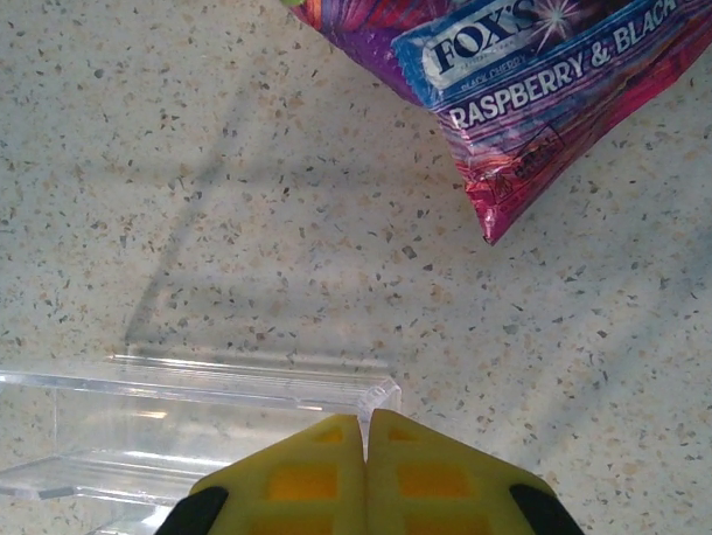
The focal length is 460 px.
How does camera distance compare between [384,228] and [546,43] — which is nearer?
[546,43]

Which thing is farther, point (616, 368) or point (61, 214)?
point (61, 214)

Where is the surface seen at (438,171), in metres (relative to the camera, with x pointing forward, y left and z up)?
(0.142, -0.026, 0.030)

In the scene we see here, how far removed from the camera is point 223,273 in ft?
0.515

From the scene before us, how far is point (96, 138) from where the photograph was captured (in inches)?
6.23

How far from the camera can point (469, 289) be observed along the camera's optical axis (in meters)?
0.145

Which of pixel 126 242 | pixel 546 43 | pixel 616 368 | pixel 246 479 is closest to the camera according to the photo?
pixel 246 479

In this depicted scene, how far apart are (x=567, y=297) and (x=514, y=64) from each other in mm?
74

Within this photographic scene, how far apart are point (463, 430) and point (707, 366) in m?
0.077

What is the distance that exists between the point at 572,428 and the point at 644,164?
8.4cm

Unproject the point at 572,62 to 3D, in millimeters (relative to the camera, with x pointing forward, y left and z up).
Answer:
(99, -48, 45)

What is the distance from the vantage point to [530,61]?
9.9 cm

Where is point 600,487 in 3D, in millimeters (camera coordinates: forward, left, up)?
(146, -79, -72)

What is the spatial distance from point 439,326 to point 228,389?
0.073 m

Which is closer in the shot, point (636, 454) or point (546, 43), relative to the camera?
point (546, 43)

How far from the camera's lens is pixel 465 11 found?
0.100m

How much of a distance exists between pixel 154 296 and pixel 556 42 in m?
0.144

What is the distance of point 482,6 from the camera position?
99 millimetres

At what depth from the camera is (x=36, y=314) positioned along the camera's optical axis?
171 millimetres

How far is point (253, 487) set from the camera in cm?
6.3

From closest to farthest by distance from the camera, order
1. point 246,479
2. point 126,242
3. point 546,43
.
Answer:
point 246,479
point 546,43
point 126,242

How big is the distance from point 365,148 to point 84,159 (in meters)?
0.100

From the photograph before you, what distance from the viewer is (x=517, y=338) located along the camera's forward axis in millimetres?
144
